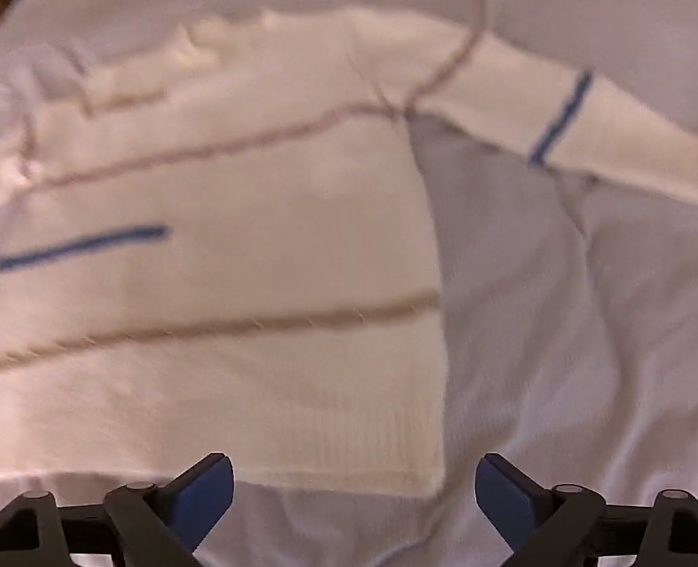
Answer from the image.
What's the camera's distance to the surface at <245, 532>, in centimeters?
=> 28.3 centimeters
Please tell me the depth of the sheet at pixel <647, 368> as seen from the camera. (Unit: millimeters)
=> 300 millimeters
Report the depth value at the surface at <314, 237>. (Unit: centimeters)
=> 38.2 centimeters
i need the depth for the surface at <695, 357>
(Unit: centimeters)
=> 29.6 centimeters
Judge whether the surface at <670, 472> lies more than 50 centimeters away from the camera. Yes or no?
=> no
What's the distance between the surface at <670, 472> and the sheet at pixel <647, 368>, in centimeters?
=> 7.8 centimeters
